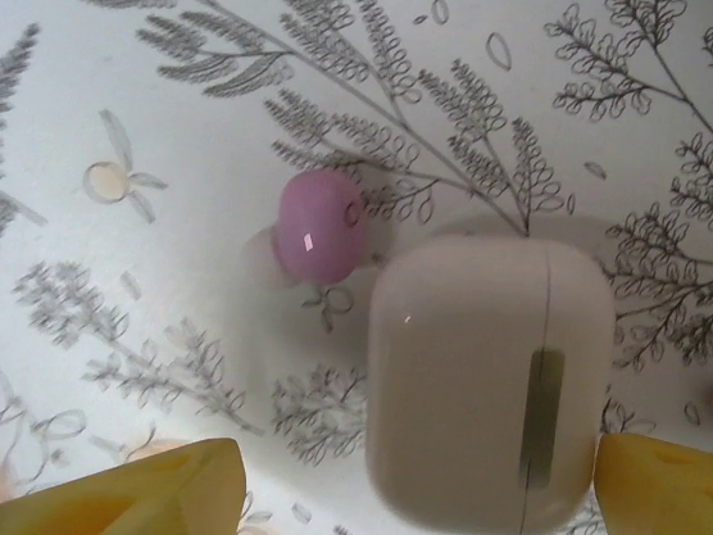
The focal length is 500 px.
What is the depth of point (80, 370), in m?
0.109
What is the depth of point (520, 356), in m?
0.084
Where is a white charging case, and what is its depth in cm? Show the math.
Location: (487, 372)
Edges: (475, 534), (499, 236)
Apparent size = sqrt((499 - 475)^2 + (534 - 236)^2) = 299 px
True size ≈ 5.5 cm
Distance from the camera = focal length * true size / apparent size = 500 * 5.5 / 299 = 9.2 cm
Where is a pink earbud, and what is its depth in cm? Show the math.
Location: (318, 225)
Edges: (301, 173), (308, 281)
Apparent size = sqrt((308 - 301)^2 + (281 - 173)^2) = 108 px
True size ≈ 2.0 cm
Distance from the camera = focal length * true size / apparent size = 500 * 2.0 / 108 = 9.3 cm
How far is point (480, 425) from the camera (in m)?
0.087
